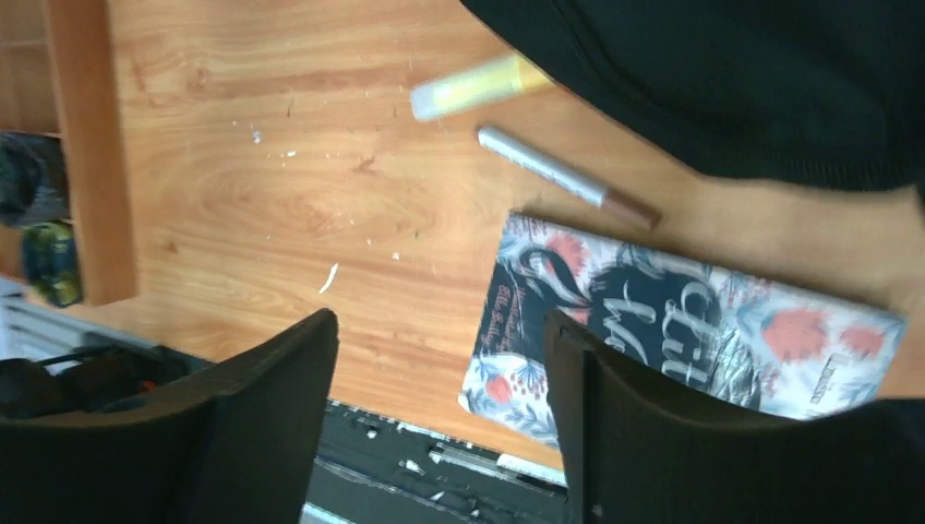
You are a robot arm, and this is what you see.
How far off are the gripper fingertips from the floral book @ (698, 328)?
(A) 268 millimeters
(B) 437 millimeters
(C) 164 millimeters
C
